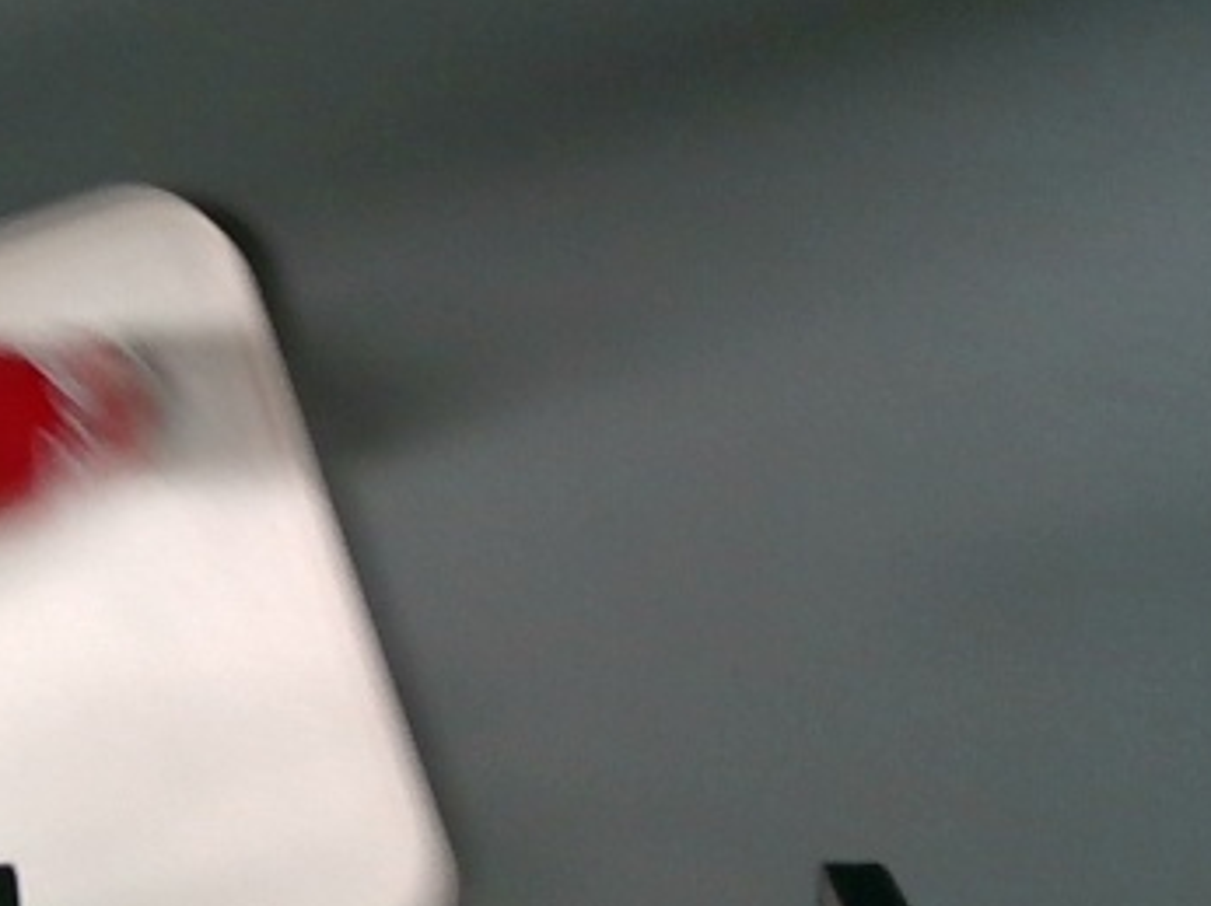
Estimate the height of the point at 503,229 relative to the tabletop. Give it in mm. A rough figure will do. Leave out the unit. 0
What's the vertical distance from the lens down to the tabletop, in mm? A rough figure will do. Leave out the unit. 447
